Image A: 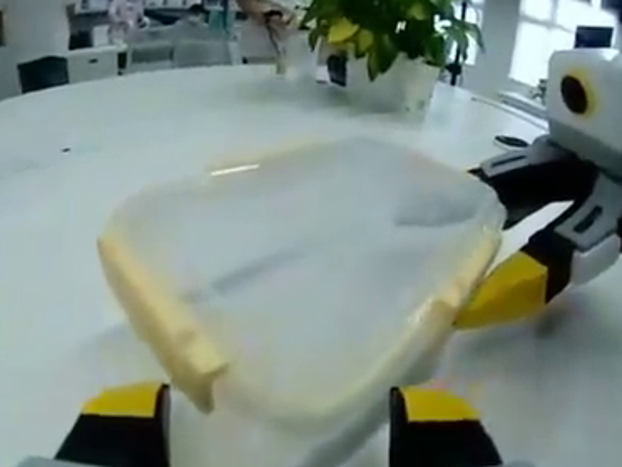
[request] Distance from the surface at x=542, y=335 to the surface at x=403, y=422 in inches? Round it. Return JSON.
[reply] {"estimate_in": 6}
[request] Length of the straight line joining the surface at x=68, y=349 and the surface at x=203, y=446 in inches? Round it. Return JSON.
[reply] {"estimate_in": 3}
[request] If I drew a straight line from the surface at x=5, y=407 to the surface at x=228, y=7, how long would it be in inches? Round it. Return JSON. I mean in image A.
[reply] {"estimate_in": 176}
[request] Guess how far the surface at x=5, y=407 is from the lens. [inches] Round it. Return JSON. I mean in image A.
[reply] {"estimate_in": 4}
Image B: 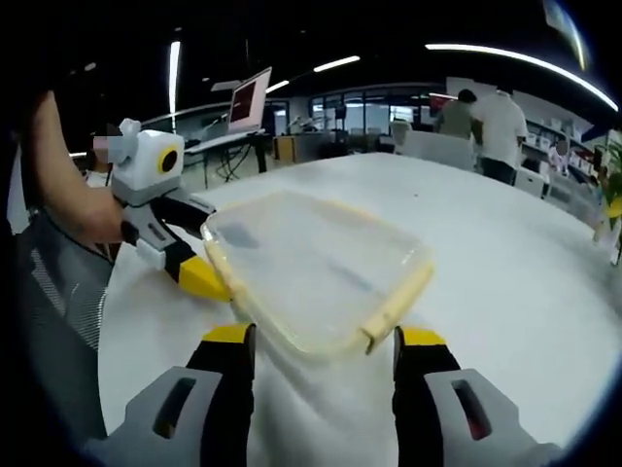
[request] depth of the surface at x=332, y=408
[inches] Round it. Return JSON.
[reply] {"estimate_in": 4}
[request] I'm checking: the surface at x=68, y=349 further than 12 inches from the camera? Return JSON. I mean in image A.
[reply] {"estimate": false}
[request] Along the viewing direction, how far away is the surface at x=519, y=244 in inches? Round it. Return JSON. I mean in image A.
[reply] {"estimate_in": 11}
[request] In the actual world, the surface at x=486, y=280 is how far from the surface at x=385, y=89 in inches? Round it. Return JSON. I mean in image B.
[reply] {"estimate_in": 228}
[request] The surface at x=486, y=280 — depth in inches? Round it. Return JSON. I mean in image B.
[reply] {"estimate_in": 7}
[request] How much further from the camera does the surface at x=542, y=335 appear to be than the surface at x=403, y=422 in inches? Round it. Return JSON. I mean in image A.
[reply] {"estimate_in": 4}
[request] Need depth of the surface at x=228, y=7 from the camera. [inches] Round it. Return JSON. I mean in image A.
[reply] {"estimate_in": 138}
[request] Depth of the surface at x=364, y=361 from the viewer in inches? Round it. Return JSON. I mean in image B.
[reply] {"estimate_in": 5}
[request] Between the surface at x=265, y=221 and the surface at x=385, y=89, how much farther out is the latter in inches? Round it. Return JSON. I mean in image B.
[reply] {"estimate_in": 156}
